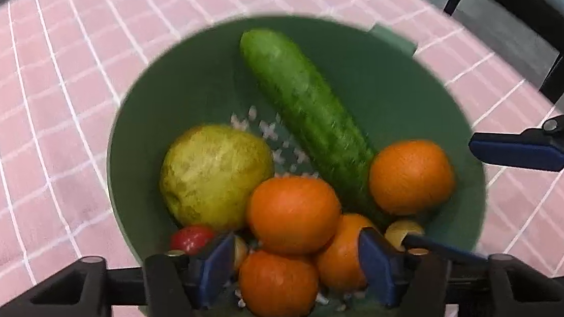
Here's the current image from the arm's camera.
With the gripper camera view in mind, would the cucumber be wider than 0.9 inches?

yes

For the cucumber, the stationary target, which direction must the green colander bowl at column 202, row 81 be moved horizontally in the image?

right

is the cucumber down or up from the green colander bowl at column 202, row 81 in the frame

down

